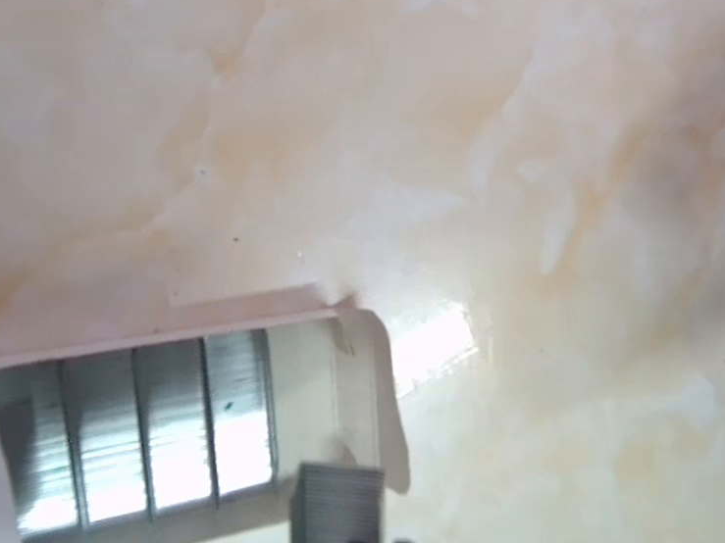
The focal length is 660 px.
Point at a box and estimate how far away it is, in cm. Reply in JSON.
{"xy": [134, 444], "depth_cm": 13.4}
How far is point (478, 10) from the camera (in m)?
0.146
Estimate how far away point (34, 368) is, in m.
0.123
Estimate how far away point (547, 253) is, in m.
0.159
